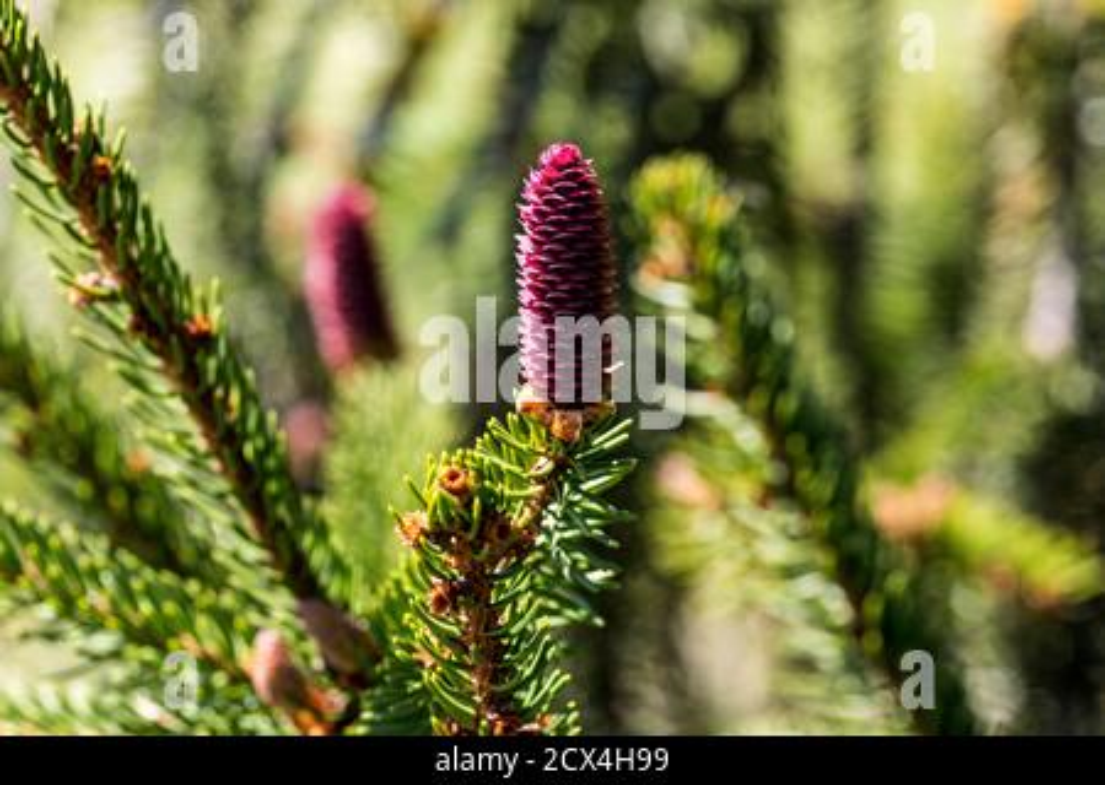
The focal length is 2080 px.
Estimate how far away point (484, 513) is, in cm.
33.4
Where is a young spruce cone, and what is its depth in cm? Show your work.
Position in the image: (563, 280)
Edges: (563, 143), (566, 408)
Size in pixels = sqrt((566 - 563)^2 + (408 - 143)^2) = 265 px
Real size ≈ 4.1 cm
Distance from the camera = focal length * real size / size in pixels = 2080 * 4.1 / 265 = 32.2 cm
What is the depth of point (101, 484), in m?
0.44
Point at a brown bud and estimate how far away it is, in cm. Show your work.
Position in the image: (290, 685)
Edges: (254, 641), (327, 732)
Size in pixels = sqrt((327 - 254)^2 + (732 - 641)^2) = 117 px
Real size ≈ 2.1 cm
Distance from the camera = focal length * real size / size in pixels = 2080 * 2.1 / 117 = 37.3 cm
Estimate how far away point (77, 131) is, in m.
0.36
